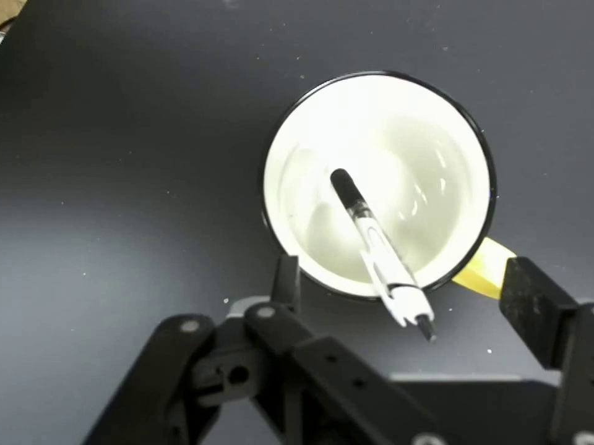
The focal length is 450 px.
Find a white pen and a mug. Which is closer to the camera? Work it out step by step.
White pen: at (400, 291), depth ≈ 15.8 cm
Mug: at (375, 124), depth ≈ 20.3 cm
Depths: 15.8 < 20.3
Answer: white pen
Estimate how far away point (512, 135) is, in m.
0.273
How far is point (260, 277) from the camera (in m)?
0.264
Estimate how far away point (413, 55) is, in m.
0.283
